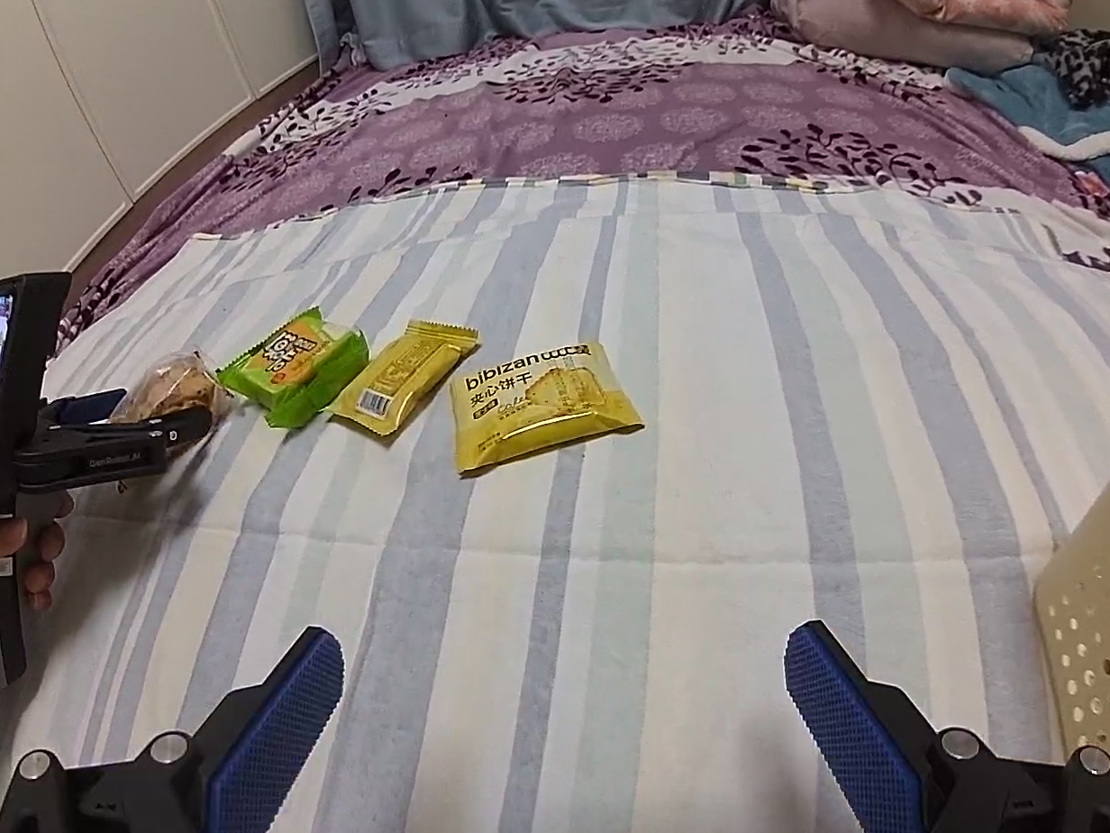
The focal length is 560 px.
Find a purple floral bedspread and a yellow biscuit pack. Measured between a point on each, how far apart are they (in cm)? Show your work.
Purple floral bedspread: pixel (743, 98), depth ≈ 66.2 cm
Yellow biscuit pack: pixel (532, 403), depth ≈ 23.4 cm
Gap in the image plane ≈ 59.8 cm
Depth gap = 66.2 − 23.4 = 42.8 cm
Total distance = √(gap in the image plane² + depth gap²) = √(59.8² + 42.8²) = 73.5 cm
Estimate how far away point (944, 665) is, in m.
0.148
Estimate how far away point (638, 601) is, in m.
0.186
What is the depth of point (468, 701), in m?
0.174
